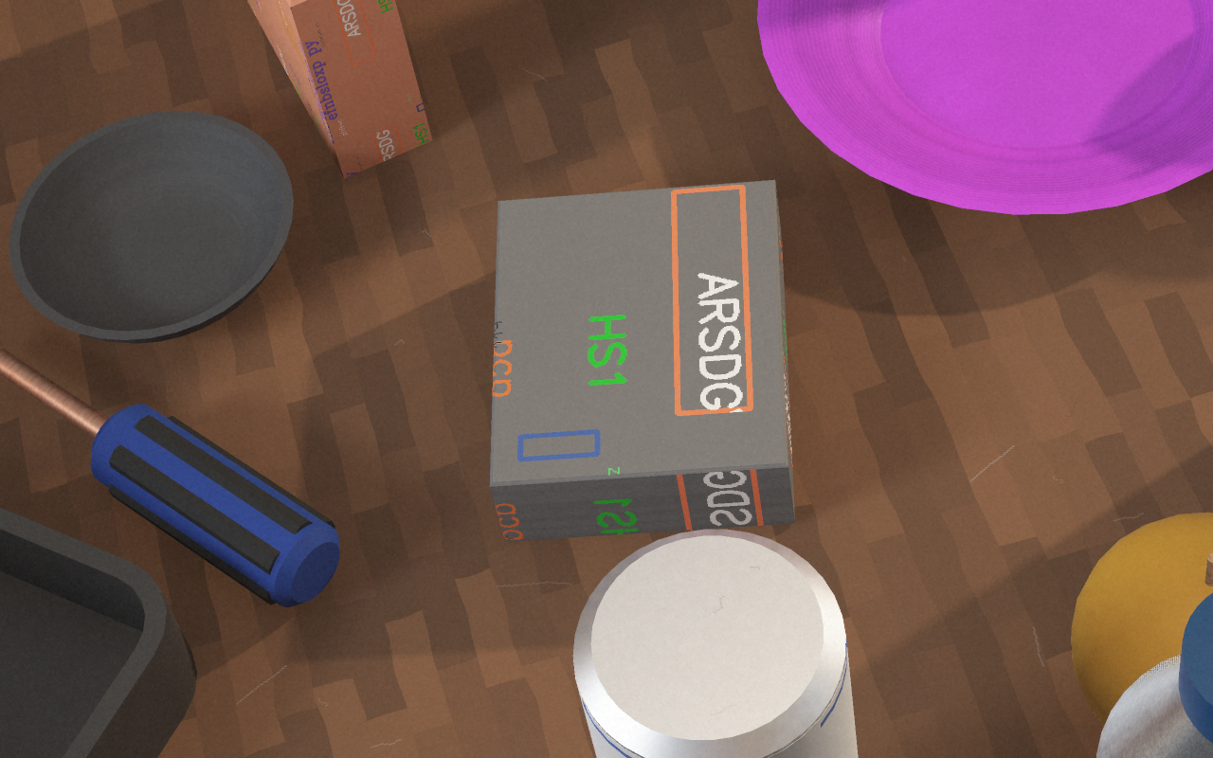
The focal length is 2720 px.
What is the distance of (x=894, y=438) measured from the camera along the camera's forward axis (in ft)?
2.31

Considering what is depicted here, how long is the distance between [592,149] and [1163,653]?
24.6 cm

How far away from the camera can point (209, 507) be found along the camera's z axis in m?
0.69

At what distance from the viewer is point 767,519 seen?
690 millimetres

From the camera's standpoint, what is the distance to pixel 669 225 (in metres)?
0.72

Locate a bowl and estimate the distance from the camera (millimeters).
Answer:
(152, 226), 769 millimeters

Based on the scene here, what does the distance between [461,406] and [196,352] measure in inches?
3.07

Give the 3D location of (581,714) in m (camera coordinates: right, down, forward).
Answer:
(-0.006, 0.083, 0.668)

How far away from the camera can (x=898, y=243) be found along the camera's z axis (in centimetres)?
73.9

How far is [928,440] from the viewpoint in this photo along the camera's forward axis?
2.302 ft

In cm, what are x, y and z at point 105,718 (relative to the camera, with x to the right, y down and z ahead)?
(-11.9, 8.1, 64.8)

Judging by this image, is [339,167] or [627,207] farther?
[339,167]

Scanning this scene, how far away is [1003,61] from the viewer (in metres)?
0.77

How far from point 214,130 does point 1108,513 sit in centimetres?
27.2

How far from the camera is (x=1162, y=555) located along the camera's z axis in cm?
61.2

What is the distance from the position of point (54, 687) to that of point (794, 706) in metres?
0.25

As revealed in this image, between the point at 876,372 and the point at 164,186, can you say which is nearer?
the point at 876,372

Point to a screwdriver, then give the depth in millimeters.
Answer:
[199, 494], 690 millimeters

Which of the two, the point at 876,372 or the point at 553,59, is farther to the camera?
the point at 553,59
